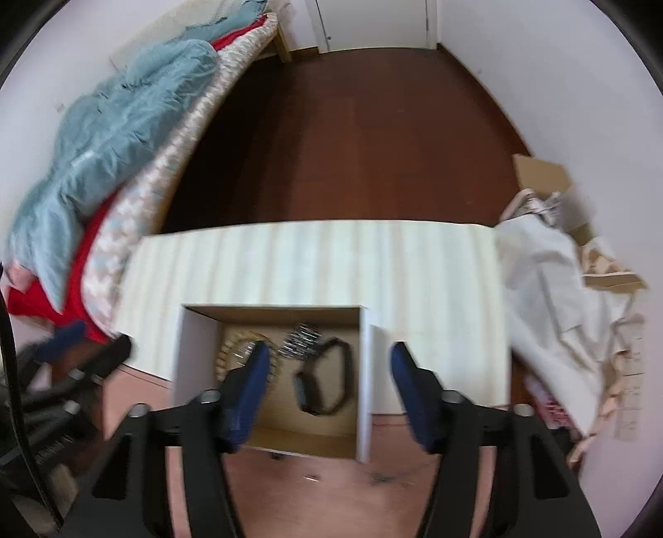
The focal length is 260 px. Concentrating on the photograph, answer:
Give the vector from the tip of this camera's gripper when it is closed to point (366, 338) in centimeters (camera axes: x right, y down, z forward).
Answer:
(2.6, 0.5, 5.2)

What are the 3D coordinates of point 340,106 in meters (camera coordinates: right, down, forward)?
(0.055, -0.880, 1.073)

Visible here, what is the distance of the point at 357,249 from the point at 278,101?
1.400 m

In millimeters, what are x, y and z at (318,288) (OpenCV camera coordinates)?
(-13, 7, 279)

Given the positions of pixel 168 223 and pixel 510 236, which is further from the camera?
pixel 168 223

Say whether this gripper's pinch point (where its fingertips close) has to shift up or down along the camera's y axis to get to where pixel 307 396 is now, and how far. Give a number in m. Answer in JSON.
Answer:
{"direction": "down", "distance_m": 0.066}

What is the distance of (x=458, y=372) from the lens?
0.731 feet

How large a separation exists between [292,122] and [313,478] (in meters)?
1.333

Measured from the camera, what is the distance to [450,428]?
0.060 m

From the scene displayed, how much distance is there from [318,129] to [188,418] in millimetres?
1216

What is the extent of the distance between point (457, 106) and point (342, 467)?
58.32 inches

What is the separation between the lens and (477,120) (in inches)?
36.20

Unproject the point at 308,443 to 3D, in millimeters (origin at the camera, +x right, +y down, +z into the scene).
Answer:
(-19, 143, 194)

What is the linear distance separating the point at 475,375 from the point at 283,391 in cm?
19.8

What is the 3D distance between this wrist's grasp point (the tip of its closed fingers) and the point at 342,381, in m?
0.127

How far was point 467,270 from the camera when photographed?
25.6 cm

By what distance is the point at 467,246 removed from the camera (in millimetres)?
265

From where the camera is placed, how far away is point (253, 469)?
22.0 centimetres

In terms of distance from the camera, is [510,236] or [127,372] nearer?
[127,372]

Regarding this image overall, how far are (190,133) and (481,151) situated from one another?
109.1cm

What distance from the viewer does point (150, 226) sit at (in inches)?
17.95

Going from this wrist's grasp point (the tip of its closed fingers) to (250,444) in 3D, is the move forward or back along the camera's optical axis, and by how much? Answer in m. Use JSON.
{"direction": "forward", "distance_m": 0.040}

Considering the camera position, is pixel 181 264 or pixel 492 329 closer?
pixel 492 329

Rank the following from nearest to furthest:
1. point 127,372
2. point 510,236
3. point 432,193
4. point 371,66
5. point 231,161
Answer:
1. point 127,372
2. point 510,236
3. point 432,193
4. point 231,161
5. point 371,66

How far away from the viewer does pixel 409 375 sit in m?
0.087

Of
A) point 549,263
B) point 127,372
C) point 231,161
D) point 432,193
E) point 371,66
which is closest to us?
point 127,372

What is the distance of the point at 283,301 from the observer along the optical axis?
28.2 cm
